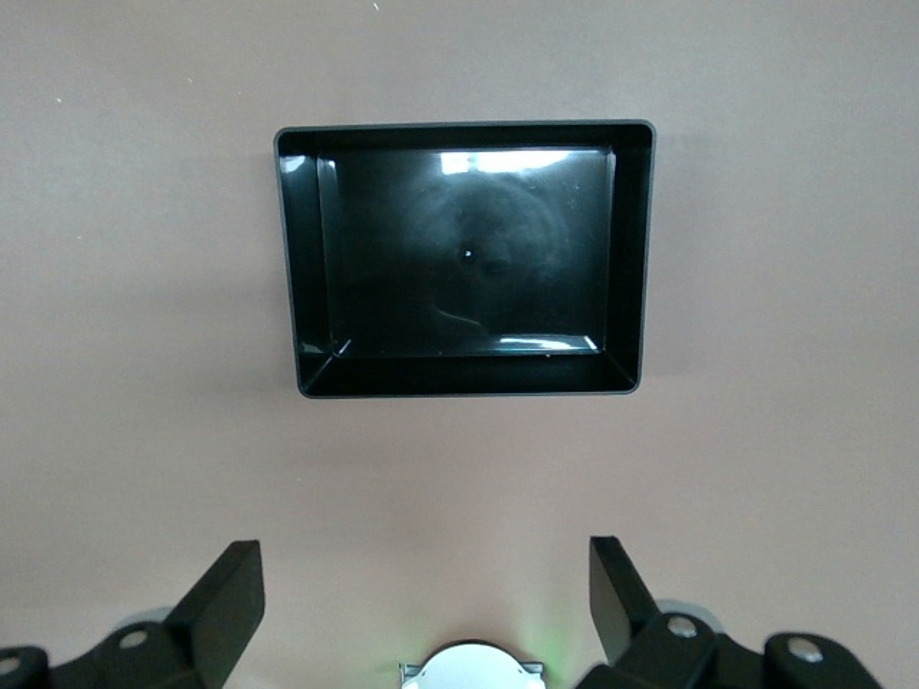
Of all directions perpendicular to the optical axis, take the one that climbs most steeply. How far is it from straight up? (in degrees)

75

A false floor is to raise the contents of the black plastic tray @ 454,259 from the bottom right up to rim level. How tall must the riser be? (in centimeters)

9

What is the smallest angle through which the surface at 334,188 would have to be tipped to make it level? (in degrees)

1

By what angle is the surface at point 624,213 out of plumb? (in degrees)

6

